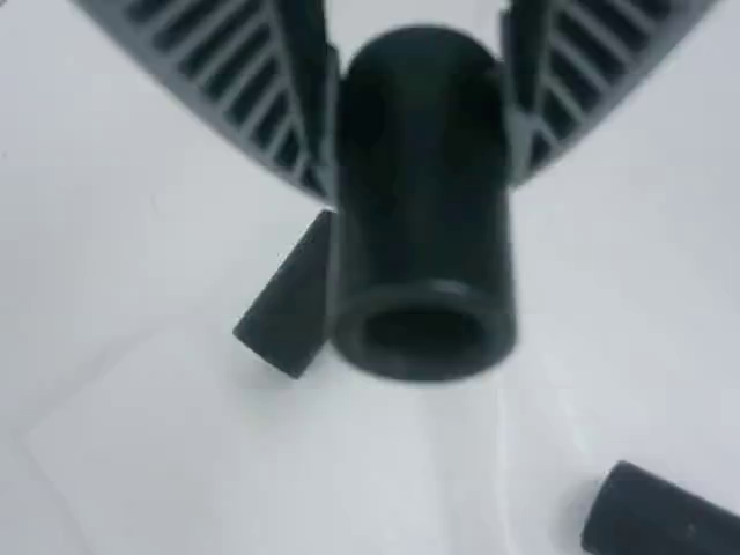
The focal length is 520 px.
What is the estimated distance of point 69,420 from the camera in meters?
0.23

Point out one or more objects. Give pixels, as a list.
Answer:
- black sleeve [421,267]
